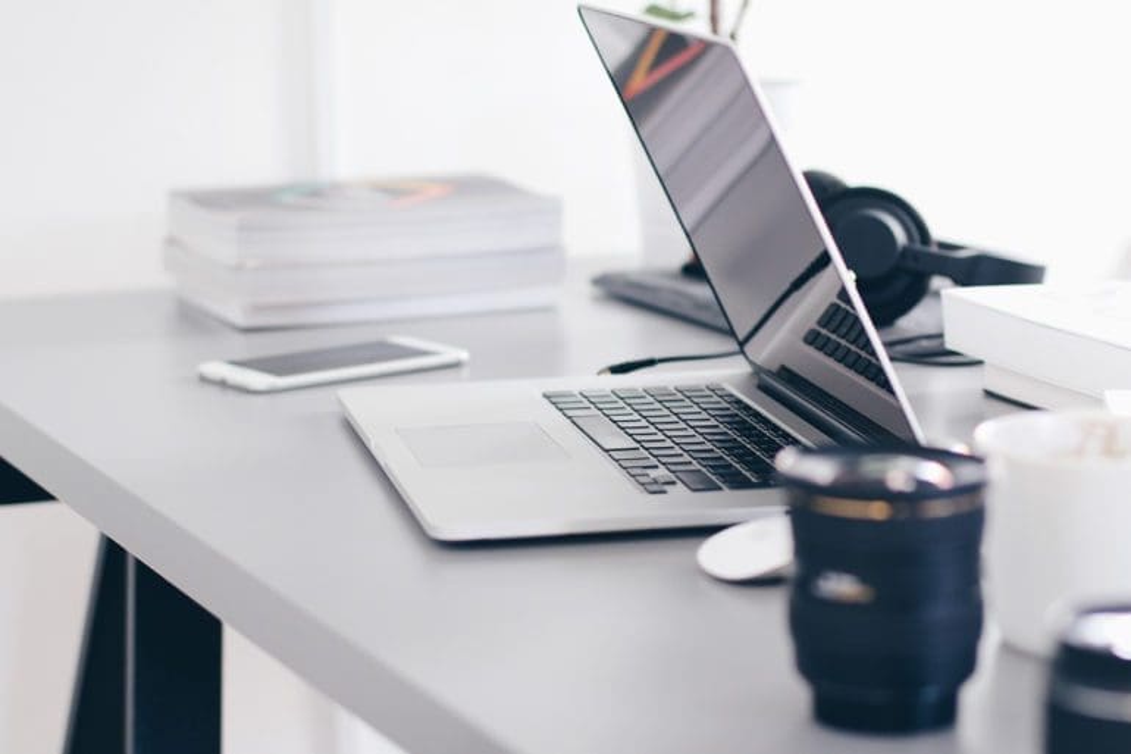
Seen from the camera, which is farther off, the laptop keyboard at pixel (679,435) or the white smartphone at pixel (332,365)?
The white smartphone is farther.

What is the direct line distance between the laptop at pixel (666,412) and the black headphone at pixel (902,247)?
My estimate is 25.5 centimetres.

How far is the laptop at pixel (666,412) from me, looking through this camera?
Estimated at 126.2 centimetres.

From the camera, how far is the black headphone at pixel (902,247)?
About 146.3 centimetres.

